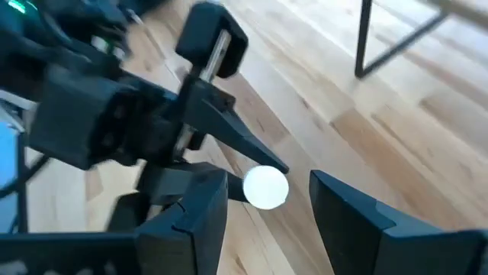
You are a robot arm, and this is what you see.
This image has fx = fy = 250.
[request] need width of the white cap
a: 2.6 cm
b: 4.5 cm
[reply] a
